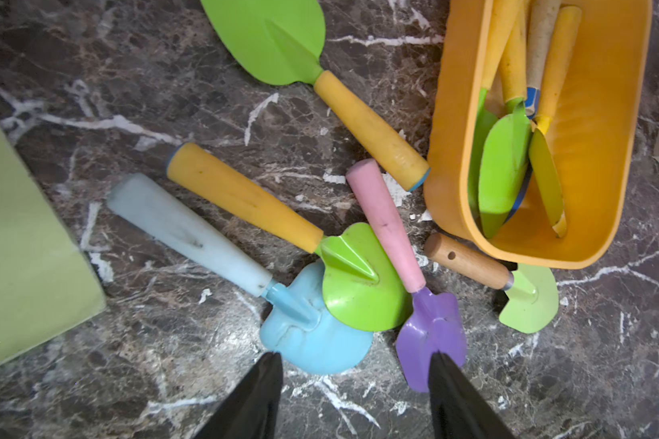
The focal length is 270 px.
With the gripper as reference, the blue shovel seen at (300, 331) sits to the left.
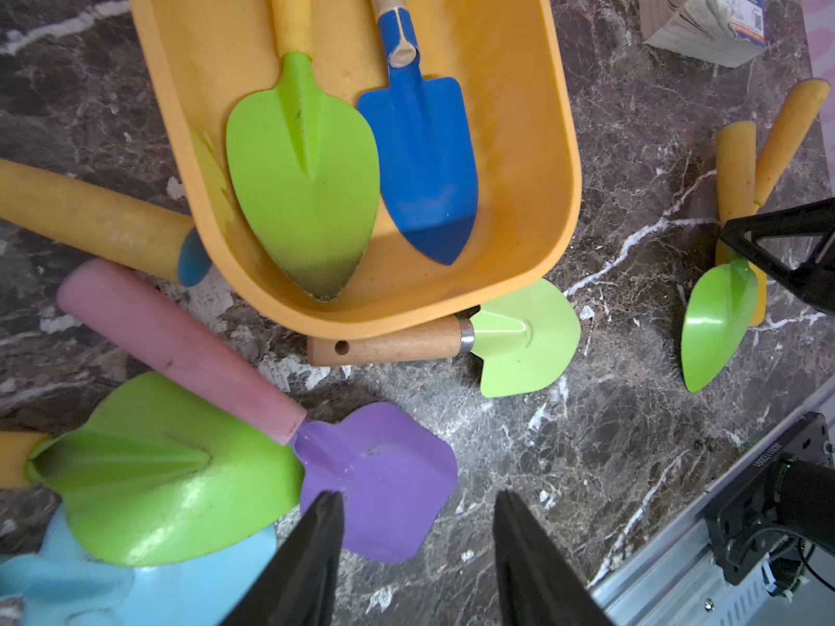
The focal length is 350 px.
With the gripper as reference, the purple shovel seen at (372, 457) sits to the left.
